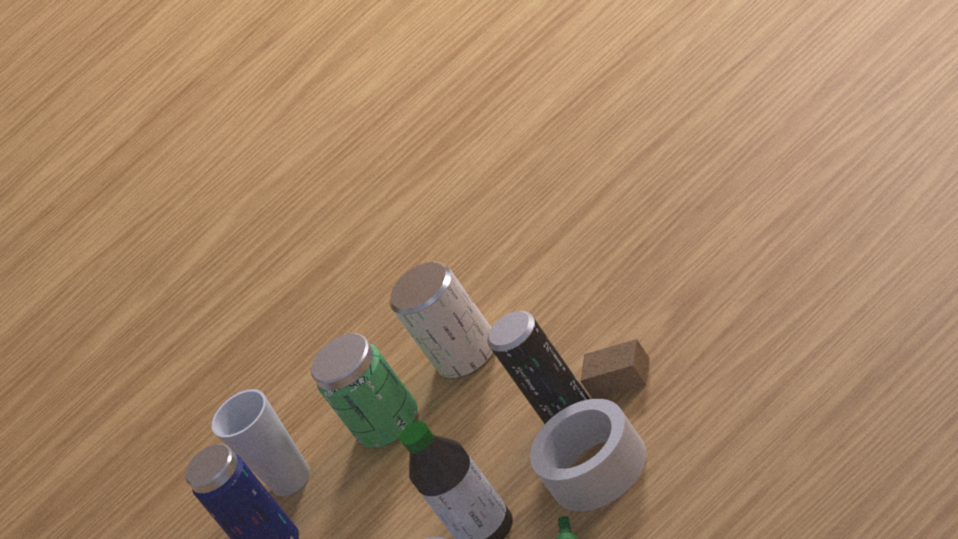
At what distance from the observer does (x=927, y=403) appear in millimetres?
2966

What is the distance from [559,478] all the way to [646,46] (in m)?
0.714

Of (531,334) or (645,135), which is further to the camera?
(645,135)

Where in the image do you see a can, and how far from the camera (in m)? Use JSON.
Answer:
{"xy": [534, 364], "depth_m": 3.136}

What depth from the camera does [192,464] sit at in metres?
3.229

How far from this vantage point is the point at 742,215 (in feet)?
10.846

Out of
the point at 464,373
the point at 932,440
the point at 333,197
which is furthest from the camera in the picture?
the point at 333,197

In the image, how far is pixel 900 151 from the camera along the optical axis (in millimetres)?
3250

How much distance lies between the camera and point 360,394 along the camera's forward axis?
10.750 ft

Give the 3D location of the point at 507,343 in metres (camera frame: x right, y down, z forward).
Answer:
(0.028, 0.073, 3.122)

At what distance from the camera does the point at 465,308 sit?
3310mm

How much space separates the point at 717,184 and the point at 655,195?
0.250 ft

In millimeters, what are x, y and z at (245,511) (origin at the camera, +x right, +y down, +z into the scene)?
(-238, 247, 3225)

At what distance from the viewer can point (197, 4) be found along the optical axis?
4.202 metres

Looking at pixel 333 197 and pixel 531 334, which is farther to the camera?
pixel 333 197

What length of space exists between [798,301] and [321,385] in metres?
0.505

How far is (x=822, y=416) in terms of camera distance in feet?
9.925

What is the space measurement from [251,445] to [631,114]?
59.0 cm
